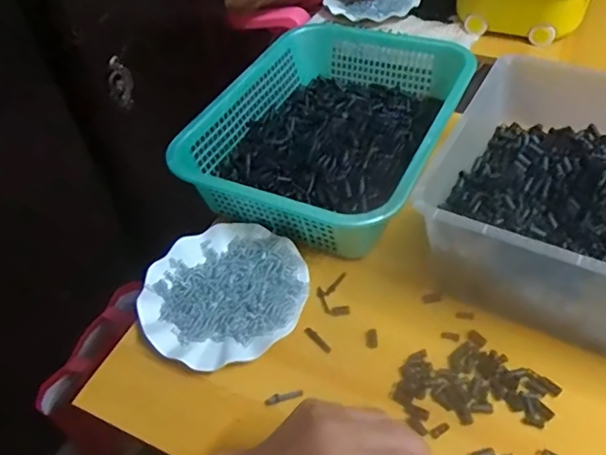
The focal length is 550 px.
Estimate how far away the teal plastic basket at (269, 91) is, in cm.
74.6
